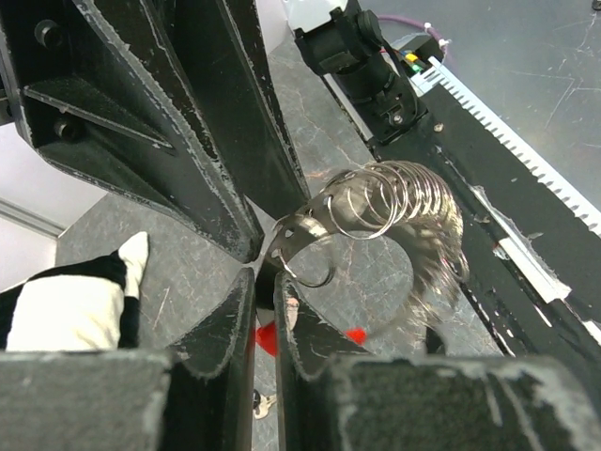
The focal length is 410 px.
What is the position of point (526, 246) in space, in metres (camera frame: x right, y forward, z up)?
(0.206, 0.387, -0.019)

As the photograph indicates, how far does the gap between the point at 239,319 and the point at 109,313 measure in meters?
0.57

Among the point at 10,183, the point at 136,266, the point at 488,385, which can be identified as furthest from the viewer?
the point at 10,183

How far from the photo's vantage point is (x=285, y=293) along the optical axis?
115 mm

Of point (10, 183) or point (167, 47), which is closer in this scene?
point (167, 47)

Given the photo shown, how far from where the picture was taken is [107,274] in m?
0.61

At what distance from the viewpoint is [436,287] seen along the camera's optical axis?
16.2cm

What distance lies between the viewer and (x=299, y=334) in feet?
0.29

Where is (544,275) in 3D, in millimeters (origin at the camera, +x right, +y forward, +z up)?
(212, 369, -44)

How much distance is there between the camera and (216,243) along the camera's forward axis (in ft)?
0.39

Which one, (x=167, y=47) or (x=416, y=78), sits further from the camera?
(x=416, y=78)

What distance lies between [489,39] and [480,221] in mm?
243

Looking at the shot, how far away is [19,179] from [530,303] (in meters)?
0.95

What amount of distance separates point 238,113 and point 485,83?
17.75 inches

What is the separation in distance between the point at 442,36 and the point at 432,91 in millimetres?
92

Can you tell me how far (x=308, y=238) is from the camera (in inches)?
5.13

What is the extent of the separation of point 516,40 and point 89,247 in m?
0.81

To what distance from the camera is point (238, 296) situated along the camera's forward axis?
0.11 meters

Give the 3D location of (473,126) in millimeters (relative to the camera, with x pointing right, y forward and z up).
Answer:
(192, 468, 111)

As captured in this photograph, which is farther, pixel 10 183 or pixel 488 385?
pixel 10 183

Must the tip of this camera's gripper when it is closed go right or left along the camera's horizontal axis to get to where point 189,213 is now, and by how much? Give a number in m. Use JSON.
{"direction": "left", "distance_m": 0.020}

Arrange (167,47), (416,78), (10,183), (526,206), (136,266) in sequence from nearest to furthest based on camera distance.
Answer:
1. (167,47)
2. (526,206)
3. (416,78)
4. (136,266)
5. (10,183)

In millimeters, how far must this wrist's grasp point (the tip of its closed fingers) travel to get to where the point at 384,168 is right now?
58

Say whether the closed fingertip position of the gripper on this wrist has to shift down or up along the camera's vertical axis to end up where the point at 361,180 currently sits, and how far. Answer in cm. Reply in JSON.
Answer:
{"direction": "up", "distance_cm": 3.4}

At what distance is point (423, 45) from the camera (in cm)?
55.9

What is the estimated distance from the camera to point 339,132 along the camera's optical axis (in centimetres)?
57.9

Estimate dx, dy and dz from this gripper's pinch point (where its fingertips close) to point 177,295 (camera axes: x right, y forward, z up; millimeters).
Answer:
(-178, 464, -89)
